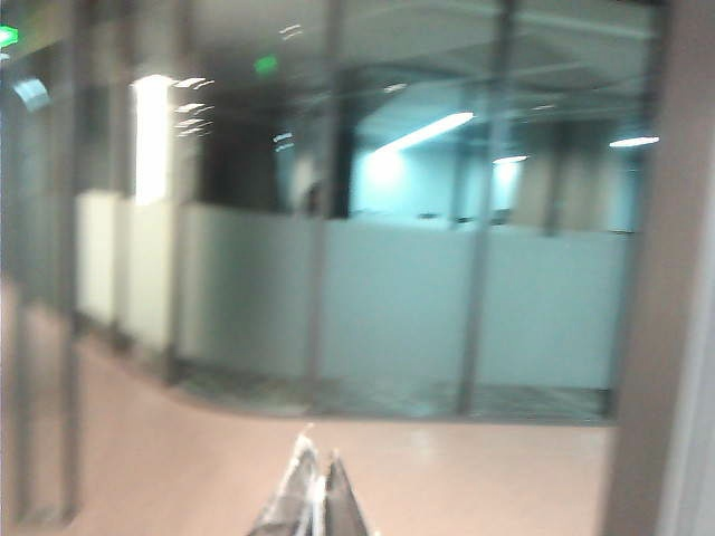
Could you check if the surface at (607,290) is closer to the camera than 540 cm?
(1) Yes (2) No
1
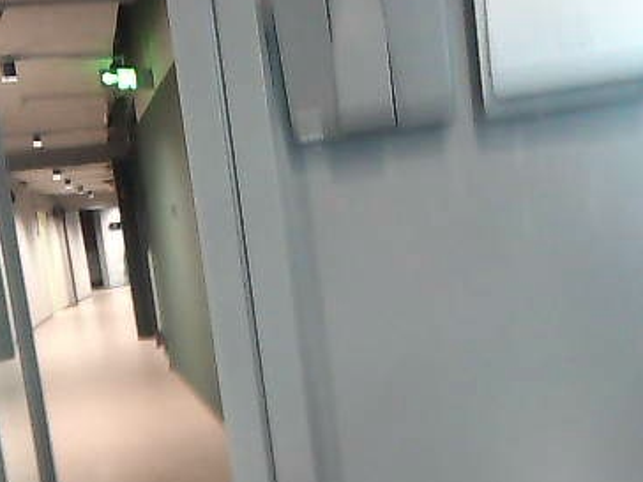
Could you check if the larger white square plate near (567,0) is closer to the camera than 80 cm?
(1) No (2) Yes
2
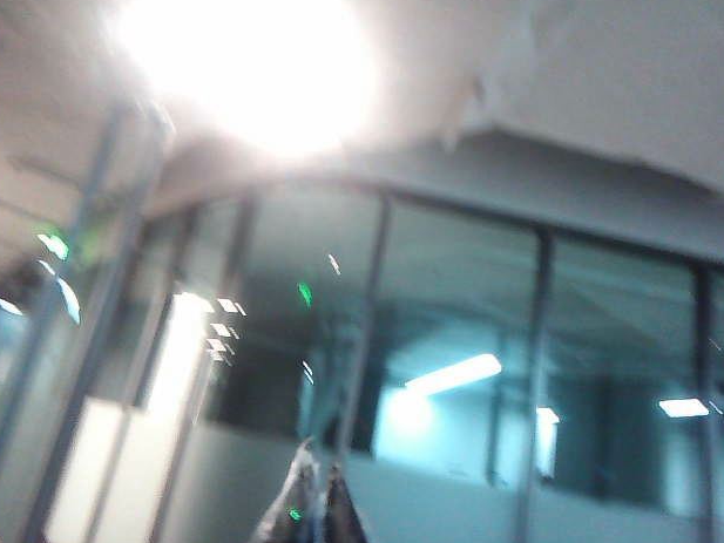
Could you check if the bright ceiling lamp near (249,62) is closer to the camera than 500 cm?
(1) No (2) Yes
2
